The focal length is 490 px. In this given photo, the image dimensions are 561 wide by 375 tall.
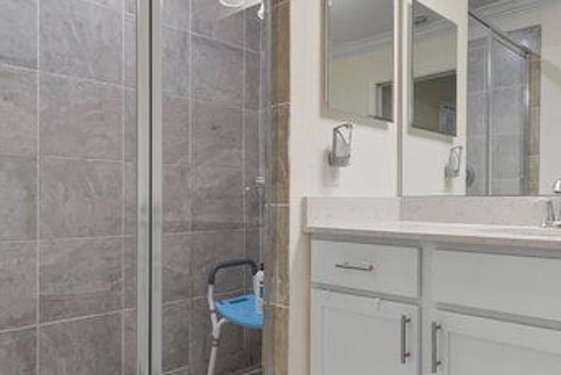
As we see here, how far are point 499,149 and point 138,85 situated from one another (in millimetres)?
1338

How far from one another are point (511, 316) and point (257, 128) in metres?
1.02

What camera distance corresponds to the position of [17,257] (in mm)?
1953

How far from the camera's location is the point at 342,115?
1.89 meters

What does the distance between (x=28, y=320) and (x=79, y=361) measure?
25 centimetres

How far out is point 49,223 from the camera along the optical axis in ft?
6.49

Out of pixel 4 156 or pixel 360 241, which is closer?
pixel 360 241

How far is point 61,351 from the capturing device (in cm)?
196

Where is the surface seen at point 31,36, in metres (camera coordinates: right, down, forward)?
(-0.93, -0.57, 1.99)

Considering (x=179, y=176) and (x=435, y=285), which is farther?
(x=179, y=176)

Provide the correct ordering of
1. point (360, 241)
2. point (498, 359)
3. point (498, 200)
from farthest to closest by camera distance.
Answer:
1. point (498, 200)
2. point (360, 241)
3. point (498, 359)

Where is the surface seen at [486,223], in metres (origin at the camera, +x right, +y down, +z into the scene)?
(0.83, 0.14, 1.88)

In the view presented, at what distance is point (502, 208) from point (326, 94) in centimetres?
82

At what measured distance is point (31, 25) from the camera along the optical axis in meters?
1.99

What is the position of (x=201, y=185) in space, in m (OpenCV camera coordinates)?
(-0.25, 0.00, 1.67)

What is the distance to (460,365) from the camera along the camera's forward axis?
127 cm

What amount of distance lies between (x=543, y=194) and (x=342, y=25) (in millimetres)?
994

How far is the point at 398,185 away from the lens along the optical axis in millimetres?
2111

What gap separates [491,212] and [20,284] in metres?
1.83

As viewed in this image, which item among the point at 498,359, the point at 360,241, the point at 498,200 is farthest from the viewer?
the point at 498,200

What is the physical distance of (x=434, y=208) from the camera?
204 cm

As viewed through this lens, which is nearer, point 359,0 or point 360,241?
point 360,241

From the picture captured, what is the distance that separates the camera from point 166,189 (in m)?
1.55
